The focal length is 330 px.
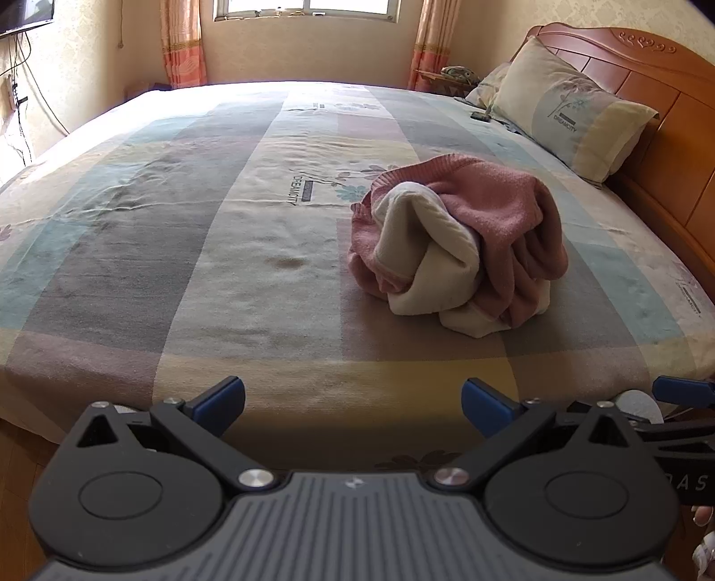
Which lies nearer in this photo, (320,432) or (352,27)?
(320,432)

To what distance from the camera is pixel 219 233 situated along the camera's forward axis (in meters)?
0.408

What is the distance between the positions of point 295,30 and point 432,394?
106.85 inches

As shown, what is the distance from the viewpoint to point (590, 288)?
1.372ft

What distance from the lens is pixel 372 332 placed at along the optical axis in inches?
12.77

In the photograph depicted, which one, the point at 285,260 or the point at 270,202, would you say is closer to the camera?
the point at 285,260

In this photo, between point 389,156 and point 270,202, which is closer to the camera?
point 270,202

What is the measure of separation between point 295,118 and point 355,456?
853mm

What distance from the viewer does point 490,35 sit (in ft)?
5.903

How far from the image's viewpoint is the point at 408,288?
306mm

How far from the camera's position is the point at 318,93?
1.121 metres

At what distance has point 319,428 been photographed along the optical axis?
266mm

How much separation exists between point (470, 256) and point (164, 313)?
0.992 feet

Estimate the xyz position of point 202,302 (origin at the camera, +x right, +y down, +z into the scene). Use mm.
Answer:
(-160, 0, 326)

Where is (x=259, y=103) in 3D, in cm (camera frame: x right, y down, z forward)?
(-32.0, -66.8, 94.6)

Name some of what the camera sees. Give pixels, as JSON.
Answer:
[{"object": "window", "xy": [300, 5]}]

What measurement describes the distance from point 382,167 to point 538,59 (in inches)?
37.15

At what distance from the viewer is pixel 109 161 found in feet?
1.904
